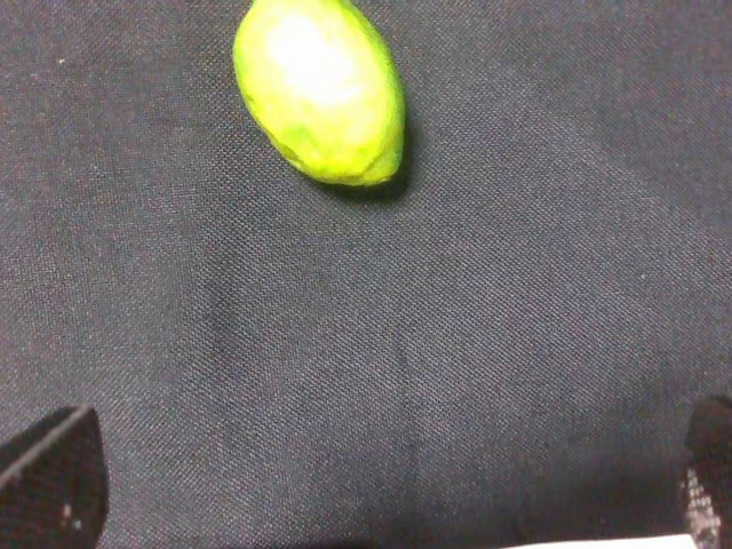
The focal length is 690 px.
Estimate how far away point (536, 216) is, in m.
0.34
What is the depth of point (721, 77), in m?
0.35
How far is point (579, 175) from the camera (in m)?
0.34
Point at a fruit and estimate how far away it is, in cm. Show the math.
Position in the image: (321, 90)
Opposite edges: (240, 93), (403, 93)
Size in pixels = 403 - 240 = 163 px
True size ≈ 6.5 cm
Distance from the camera = focal length * true size / size in pixels = 690 * 6.5 / 163 = 27.5 cm
